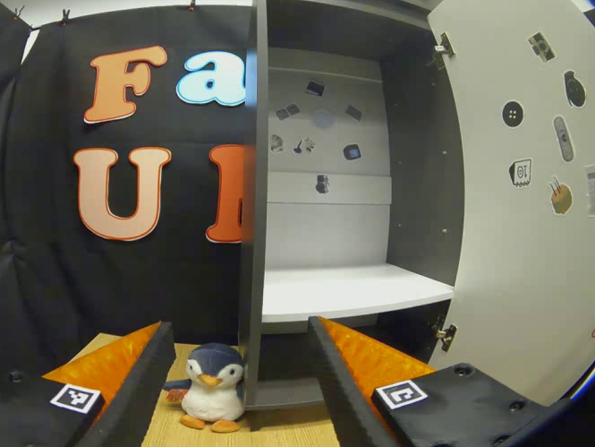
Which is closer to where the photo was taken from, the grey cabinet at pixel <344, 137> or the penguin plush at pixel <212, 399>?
The penguin plush
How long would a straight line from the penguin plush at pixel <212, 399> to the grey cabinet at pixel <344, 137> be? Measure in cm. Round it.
Roughly 70 cm
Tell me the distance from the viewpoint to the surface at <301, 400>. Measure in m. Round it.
Roughly 0.40 m
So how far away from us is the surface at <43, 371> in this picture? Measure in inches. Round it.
Roughly 23 in
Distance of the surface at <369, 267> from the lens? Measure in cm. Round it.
Roughly 68 cm
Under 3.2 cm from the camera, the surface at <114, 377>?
No
